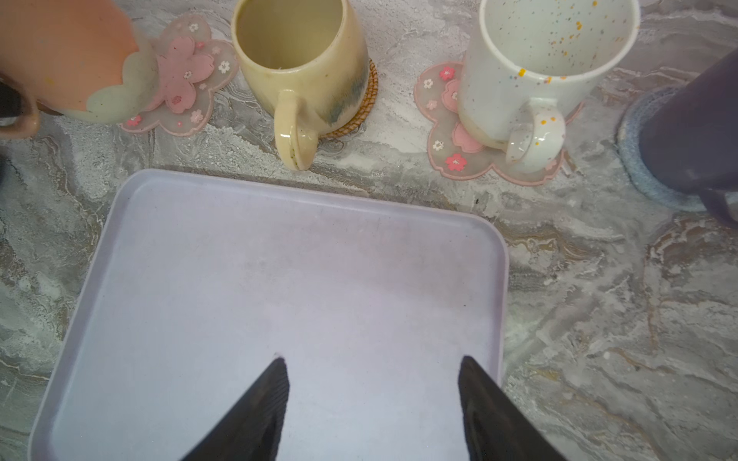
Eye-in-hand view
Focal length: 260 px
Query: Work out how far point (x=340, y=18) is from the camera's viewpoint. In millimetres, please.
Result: 194
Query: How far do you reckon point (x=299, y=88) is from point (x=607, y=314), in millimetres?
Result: 286
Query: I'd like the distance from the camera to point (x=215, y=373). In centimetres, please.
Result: 22.9
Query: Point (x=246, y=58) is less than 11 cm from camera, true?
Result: nope
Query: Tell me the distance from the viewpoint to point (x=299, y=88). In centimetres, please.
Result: 18.1
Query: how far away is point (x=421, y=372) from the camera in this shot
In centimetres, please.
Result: 21.0
